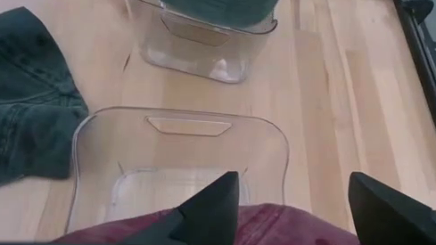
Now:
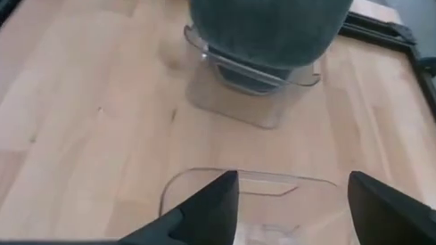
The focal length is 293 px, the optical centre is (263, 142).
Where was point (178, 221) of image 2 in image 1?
on the gripper
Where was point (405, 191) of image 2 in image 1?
[372, 137]
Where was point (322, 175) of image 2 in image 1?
[283, 121]
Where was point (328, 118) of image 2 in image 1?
[295, 63]
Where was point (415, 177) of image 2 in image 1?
[385, 123]
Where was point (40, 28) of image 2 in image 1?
out of view
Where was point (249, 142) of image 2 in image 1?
[206, 88]
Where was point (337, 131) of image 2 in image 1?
[304, 76]
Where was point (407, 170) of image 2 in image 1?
[378, 116]
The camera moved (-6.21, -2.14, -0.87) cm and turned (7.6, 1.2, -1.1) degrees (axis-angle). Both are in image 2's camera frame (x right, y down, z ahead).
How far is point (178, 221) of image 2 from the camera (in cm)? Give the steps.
In image 1: it moves with the camera, so can't triangulate
Depth by eye ≈ 6.9 cm
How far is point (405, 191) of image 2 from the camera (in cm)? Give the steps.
In image 1: (372, 137)
Lens distortion: small
Without the rotation = (372, 137) rotated by (-7.6, -1.2, 1.1) degrees = (365, 178)
Parallax in x = 365 − 405 = -40 px
Pixels from centre = 365 − 263 = 102 px
Depth = (focal length × move right − pixels from centre × move ahead) / parallax = (293 × (-6.21) − 102 × (-0.87)) / (-40) = (-1819.53 − (-88.74)) / (-40) = -1730.79 / (-40) = 43.3 cm
